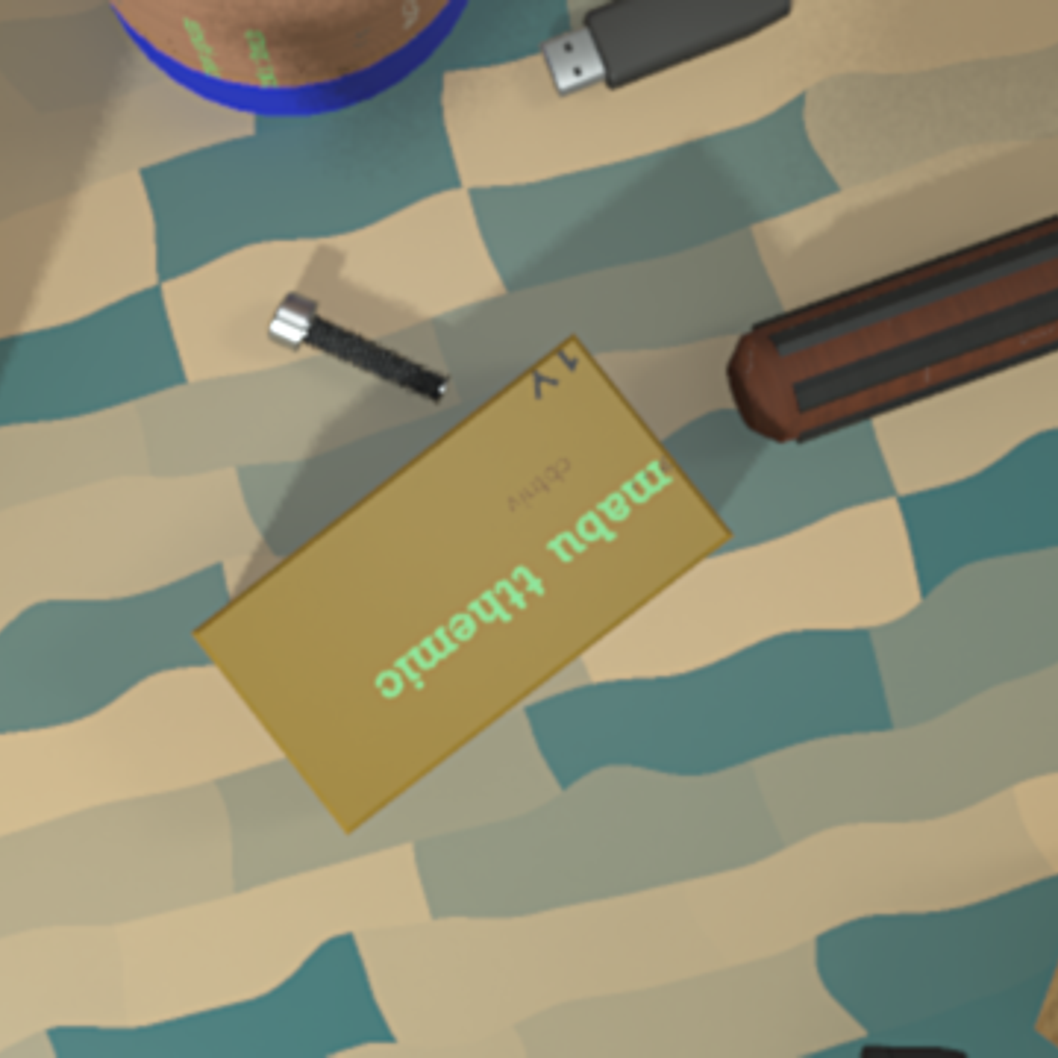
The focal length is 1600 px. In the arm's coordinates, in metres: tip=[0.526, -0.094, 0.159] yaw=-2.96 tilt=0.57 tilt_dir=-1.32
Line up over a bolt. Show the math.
Bolt: at (351, 348)
Spot straight below the gripper: (364, 875)
Gap right in the picture ~ -0.003 m
Gap up in the picture ~ 0.074 m
Picture right, in the arm's axes = (cos(yaw), sin(yaw)) = (cos(-2.96), sin(-2.96)) = (-0.984, -0.181)
Picture up, in the arm's axes = (-sin(yaw), cos(yaw)) = (0.181, -0.984)
Move = gap right * picture right + gap up * picture up = -0.003 * (-0.984, -0.181) + 0.074 * (0.181, -0.984) = (0.016, -0.072) m
Target = tip + move = (0.526, -0.094) + (0.016, -0.072) = (0.542, -0.166) m
Distance to move = sqrt(0.016**2 + (-0.072)**2) = 0.074 m
Lined up before moving (within 0.02 m)? 0.074 >= 0.02, so no
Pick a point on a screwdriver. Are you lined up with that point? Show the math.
Screwdriver: at (965, 315)
Spot straight below the gripper: (364, 875)
Gap right in the picture ~ 0.076 m
Gap up in the picture ~ 0.078 m
Picture right, in the arm's axes = (cos(yaw), sin(yaw)) = (cos(-2.96), sin(-2.96)) = (-0.984, -0.181)
Picture up, in the arm's axes = (-sin(yaw), cos(yaw)) = (0.181, -0.984)
Move = gap right * picture right + gap up * picture up = 0.076 * (-0.984, -0.181) + 0.078 * (0.181, -0.984) = (-0.061, -0.091) m
Target = tip + move = (0.526, -0.094) + (-0.061, -0.091) = (0.465, -0.185) m
Distance to move = sqrt((-0.061)**2 + (-0.091)**2) = 0.110 m
Lined up (within 0.02 m)? 0.110 >= 0.02, so no
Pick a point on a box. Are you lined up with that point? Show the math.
Box: at (462, 583)
Spot straight below the gripper: (364, 875)
Gap right in the picture ~ 0.013 m
Gap up in the picture ~ 0.042 m
Picture right, in the arm's axes = (cos(yaw), sin(yaw)) = (cos(-2.96), sin(-2.96)) = (-0.984, -0.181)
Picture up, in the arm's axes = (-sin(yaw), cos(yaw)) = (0.181, -0.984)
Move = gap right * picture right + gap up * picture up = 0.013 * (-0.984, -0.181) + 0.042 * (0.181, -0.984) = (-0.005, -0.044) m
Target = tip + move = (0.526, -0.094) + (-0.005, -0.044) = (0.521, -0.138) m
Distance to move = sqrt((-0.005)**2 + (-0.044)**2) = 0.044 m
Lined up (within 0.02 m)? 0.044 >= 0.02, so no
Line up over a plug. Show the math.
Plug: at (650, 39)
Spot straight below the gripper: (364, 875)
Gap right in the picture ~ 0.037 m
Gap up in the picture ~ 0.117 m
Picture right, in the arm's axes = (cos(yaw), sin(yaw)) = (cos(-2.96), sin(-2.96)) = (-0.984, -0.181)
Picture up, in the arm's axes = (-sin(yaw), cos(yaw)) = (0.181, -0.984)
Move = gap right * picture right + gap up * picture up = 0.037 * (-0.984, -0.181) + 0.117 * (0.181, -0.984) = (-0.015, -0.122) m
Target = tip + move = (0.526, -0.094) + (-0.015, -0.122) = (0.511, -0.216) m
Distance to move = sqrt((-0.015)**2 + (-0.122)**2) = 0.123 m
Lined up before moving (within 0.02 m)? 0.123 >= 0.02, so no
